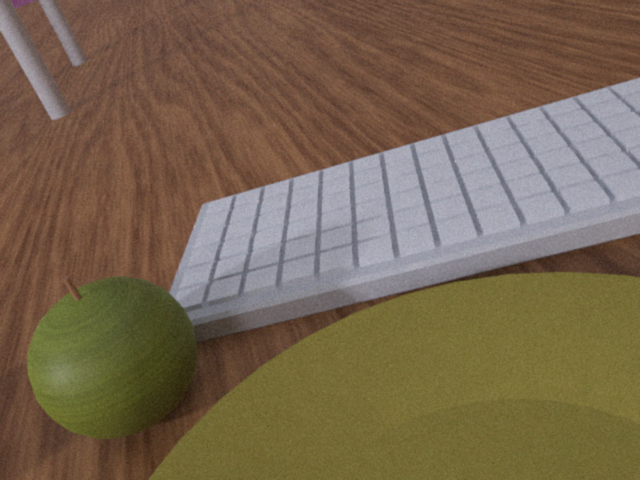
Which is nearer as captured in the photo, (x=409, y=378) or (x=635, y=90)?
(x=409, y=378)

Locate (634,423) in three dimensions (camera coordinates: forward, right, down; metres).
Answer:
(0.192, 0.095, 0.056)

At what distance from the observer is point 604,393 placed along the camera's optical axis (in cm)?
20.2

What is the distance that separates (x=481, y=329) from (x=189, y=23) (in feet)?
3.475

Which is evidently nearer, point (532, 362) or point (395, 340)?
point (532, 362)

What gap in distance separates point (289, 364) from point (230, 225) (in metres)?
0.137

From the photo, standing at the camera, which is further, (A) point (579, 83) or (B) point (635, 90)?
(A) point (579, 83)

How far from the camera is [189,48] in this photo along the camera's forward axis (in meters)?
0.952

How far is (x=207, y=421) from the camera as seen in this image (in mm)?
233

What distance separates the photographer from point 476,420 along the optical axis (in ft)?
0.694

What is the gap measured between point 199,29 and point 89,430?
93.6cm

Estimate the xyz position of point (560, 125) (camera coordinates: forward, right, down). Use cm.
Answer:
(33.7, 12.8, -6.1)

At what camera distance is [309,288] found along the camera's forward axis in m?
0.290

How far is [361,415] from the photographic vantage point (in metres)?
0.225

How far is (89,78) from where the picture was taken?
101.2 cm

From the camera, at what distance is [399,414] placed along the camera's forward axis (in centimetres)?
22.3

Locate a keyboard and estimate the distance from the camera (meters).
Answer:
(418, 215), 0.307 meters

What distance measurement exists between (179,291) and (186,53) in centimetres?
68.9
